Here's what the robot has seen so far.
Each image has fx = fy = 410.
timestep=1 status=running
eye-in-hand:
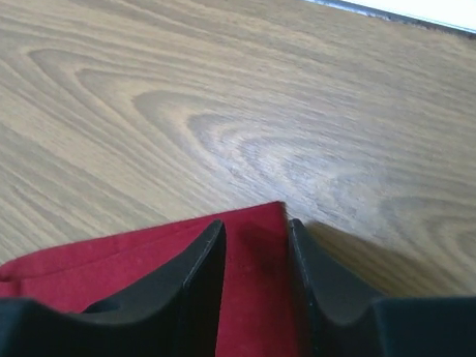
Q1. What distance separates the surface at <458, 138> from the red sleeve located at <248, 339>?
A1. About 4.1 in.

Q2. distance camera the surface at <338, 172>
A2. 5.8 in or so.

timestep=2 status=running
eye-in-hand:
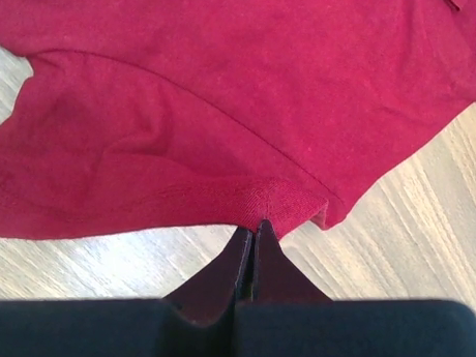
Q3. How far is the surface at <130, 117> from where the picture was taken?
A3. Estimated at 9.2 in.

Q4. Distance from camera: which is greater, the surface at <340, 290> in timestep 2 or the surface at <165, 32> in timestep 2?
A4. The surface at <340, 290> in timestep 2, by depth.

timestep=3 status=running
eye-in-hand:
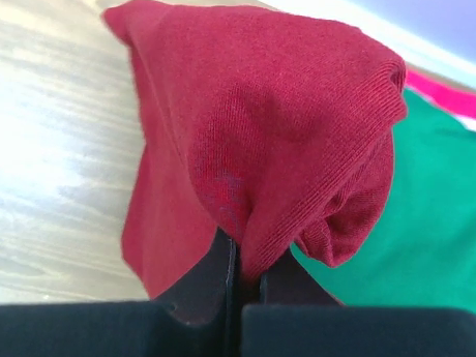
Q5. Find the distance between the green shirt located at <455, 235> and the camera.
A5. Looks like 12.2 in.

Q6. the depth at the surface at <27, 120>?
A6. 14.4 in from the camera.

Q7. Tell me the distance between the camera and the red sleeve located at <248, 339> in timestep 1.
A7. The depth is 6.1 in.

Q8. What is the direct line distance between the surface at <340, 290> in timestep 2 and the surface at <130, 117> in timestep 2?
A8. About 8.2 in.

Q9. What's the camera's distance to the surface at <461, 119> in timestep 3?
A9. I'd say 13.1 in.

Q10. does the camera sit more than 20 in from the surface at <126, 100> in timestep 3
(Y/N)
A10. N

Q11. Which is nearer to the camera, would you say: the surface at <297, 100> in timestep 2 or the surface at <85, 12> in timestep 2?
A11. The surface at <85, 12> in timestep 2 is closest.

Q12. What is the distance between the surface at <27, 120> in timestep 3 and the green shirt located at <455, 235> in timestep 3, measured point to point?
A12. Roughly 14.7 in in a straight line.

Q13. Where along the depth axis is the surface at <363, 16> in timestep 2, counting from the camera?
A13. Somewhere near 10.2 in.

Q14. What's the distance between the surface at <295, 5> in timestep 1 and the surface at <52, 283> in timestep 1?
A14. Just about 6.8 in.

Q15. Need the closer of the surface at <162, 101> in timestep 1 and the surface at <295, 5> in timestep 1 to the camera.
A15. It's the surface at <295, 5> in timestep 1.

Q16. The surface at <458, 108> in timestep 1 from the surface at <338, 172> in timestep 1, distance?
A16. Around 1.8 in, point to point.

